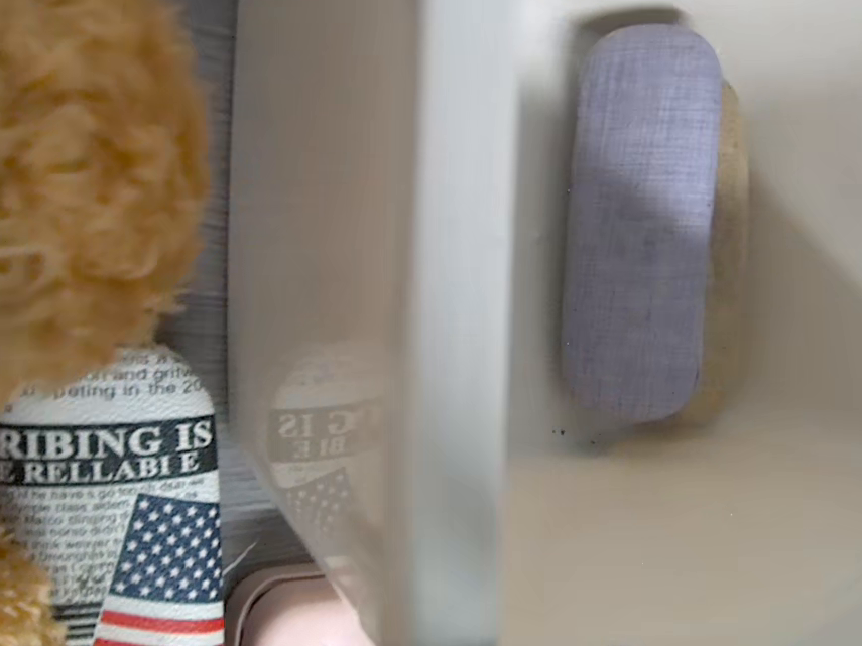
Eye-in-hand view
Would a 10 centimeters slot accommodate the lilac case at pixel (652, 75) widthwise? Yes.
